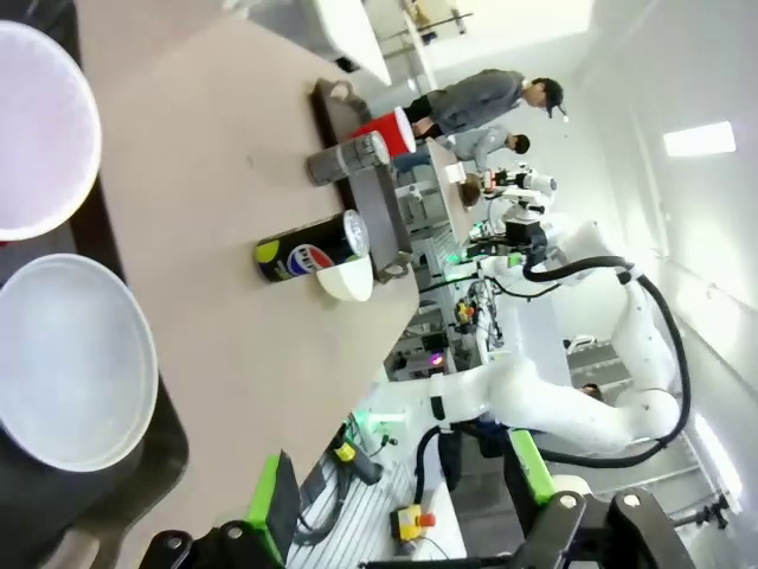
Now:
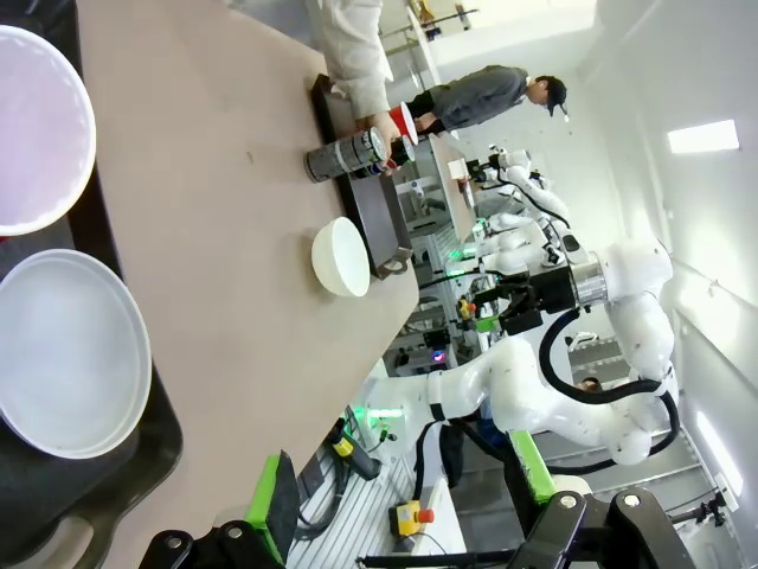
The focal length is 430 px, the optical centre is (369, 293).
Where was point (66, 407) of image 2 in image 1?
[70, 417]
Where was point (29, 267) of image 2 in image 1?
[30, 272]
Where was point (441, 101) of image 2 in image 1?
[438, 105]
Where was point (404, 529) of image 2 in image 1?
[405, 533]
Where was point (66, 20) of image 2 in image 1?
[66, 21]
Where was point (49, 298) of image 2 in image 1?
[50, 305]
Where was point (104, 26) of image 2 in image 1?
[106, 27]
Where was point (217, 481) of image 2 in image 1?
[222, 490]
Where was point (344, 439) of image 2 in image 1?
[345, 444]
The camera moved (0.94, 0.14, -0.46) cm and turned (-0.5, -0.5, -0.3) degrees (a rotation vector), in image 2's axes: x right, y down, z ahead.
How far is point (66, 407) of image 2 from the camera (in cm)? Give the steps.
Same point in image 1: (70, 417)
Lens distortion: too large to triangulate
Depth ≈ 22.4 cm
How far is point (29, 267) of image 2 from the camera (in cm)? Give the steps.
Same point in image 1: (30, 272)
Lens distortion: too large to triangulate
Depth ≈ 20.8 cm
